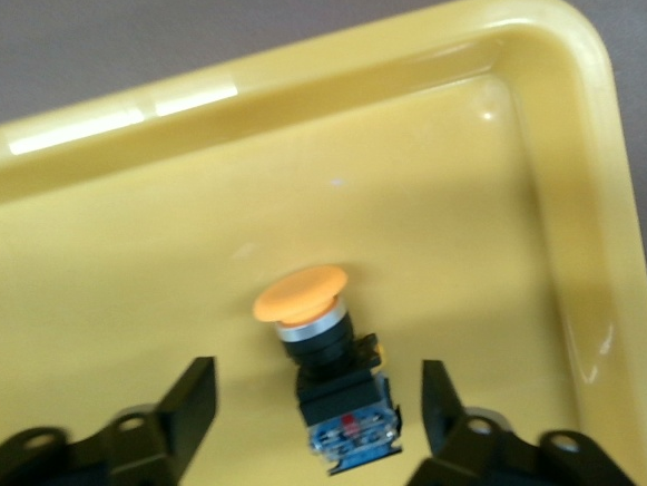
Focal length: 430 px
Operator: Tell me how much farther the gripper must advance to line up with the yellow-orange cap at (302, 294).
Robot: 0.8 cm.
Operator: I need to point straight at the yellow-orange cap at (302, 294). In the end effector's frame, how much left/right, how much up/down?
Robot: 0.8 cm left and 3.0 cm up.
